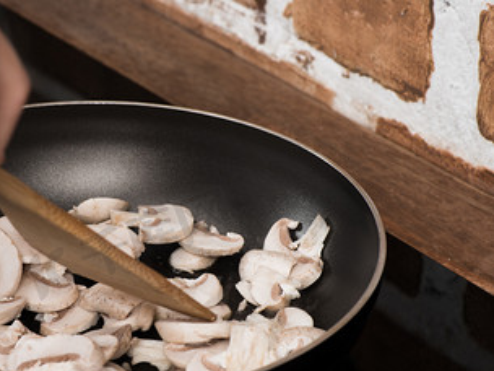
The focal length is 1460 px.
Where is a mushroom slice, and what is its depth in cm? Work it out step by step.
Location: (56, 358)
Edges: (8, 358), (103, 358)
Size in pixels = 103 - 8 = 95 px
Actual size ≈ 4.0 cm
Depth = focal length × actual size / size in pixels = 1460 × 4.0 / 95 = 61.5 cm
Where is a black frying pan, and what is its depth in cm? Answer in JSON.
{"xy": [70, 176], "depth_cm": 75.9}
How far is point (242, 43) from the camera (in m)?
0.895
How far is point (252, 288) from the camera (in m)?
0.681
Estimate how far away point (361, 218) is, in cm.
67.3
